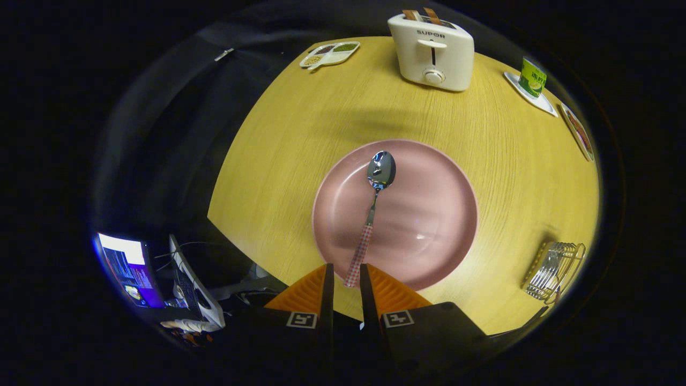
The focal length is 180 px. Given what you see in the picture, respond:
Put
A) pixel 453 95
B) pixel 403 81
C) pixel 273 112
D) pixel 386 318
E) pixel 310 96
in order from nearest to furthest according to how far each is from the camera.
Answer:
pixel 386 318 < pixel 453 95 < pixel 403 81 < pixel 310 96 < pixel 273 112

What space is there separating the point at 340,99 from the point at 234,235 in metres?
0.401

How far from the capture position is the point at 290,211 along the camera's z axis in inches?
11.29

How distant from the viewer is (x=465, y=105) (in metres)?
0.203

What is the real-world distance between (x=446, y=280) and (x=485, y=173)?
0.175m

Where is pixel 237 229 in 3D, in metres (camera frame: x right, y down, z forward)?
(-0.242, 0.075, 0.331)

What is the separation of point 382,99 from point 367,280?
1.022ft

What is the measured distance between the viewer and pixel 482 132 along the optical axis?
19.1 cm

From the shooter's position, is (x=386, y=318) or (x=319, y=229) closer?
(x=386, y=318)

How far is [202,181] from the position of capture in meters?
0.678

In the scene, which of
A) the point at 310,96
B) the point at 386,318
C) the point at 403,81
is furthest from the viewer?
the point at 310,96

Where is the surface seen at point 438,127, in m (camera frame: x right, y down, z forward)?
(0.139, -0.126, 0.219)

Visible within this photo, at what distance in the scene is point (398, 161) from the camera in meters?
0.228

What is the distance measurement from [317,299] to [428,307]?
0.063 meters

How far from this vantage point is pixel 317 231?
0.232 m

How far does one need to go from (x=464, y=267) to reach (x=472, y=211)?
0.290 feet

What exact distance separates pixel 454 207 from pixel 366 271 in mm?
146

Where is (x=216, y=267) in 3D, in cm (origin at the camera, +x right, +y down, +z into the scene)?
(-85.5, 50.4, 82.9)

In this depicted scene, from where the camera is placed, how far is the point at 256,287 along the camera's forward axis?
2.688 feet

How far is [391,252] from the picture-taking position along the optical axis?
21.6cm

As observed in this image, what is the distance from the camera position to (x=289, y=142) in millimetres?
315

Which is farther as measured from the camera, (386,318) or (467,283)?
(467,283)
